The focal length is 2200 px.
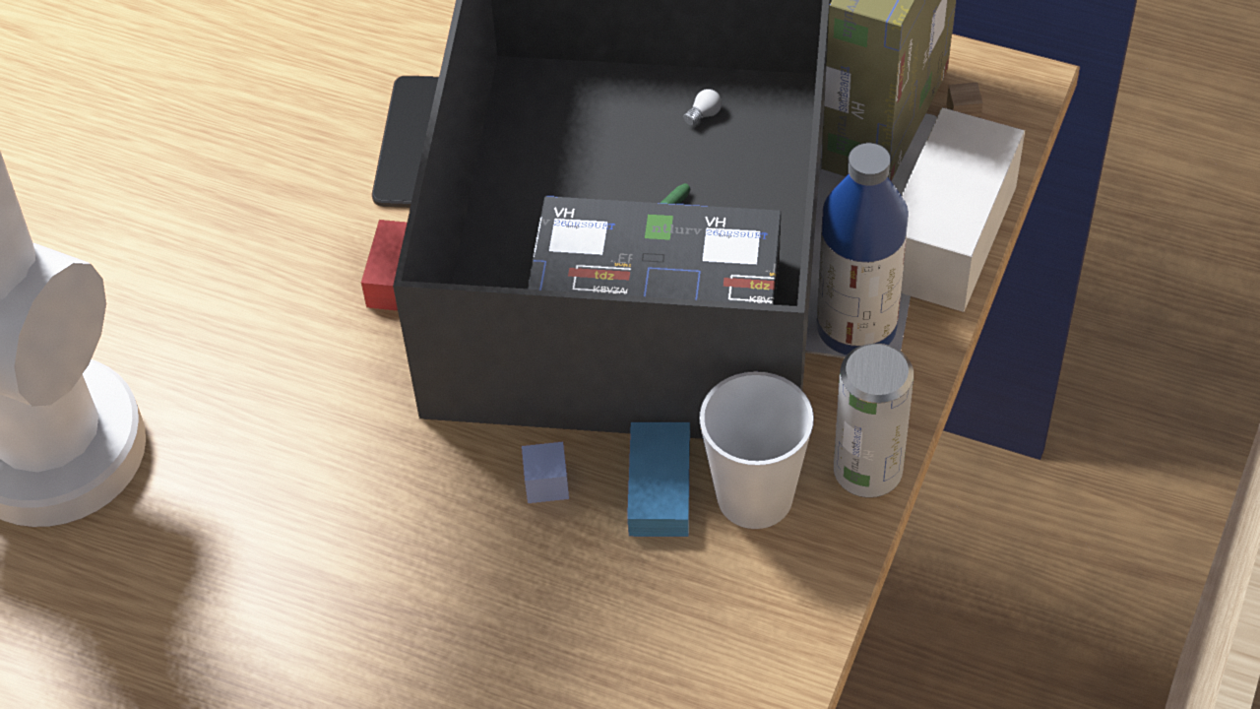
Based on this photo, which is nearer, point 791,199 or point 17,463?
point 17,463

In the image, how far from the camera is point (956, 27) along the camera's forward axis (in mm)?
2293

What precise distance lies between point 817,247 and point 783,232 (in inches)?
1.28

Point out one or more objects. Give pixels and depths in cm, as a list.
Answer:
- block (659, 480): 167.2 cm

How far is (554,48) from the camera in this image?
77.06 inches

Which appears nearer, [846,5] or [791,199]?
[846,5]

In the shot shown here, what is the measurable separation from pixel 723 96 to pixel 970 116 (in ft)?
0.769

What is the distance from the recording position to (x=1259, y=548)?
4.474 ft

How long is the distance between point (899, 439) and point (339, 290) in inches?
19.47

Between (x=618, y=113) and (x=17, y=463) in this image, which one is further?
(x=618, y=113)

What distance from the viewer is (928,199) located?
1.762 meters

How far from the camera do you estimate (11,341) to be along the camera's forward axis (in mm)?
1524

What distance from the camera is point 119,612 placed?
164.9cm

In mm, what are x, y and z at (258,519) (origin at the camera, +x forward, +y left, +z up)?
(1694, 286, -127)

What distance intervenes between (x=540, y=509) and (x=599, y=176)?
33.6cm

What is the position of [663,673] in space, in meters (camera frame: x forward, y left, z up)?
(1.602, -0.025, -0.232)

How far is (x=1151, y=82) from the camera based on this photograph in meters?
3.211

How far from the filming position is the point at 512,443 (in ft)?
5.666
